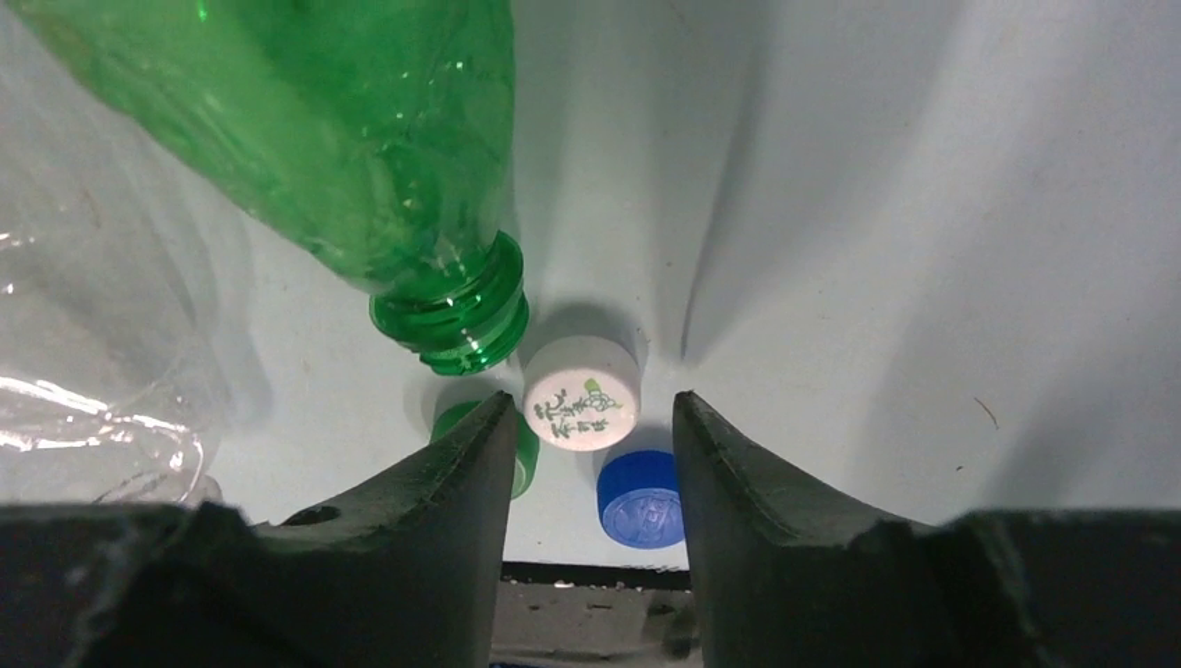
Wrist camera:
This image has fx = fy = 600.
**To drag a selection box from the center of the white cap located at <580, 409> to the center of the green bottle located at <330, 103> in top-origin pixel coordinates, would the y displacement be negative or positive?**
negative

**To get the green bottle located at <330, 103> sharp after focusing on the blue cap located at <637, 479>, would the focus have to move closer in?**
yes

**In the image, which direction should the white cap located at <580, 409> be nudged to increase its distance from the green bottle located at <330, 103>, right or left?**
right

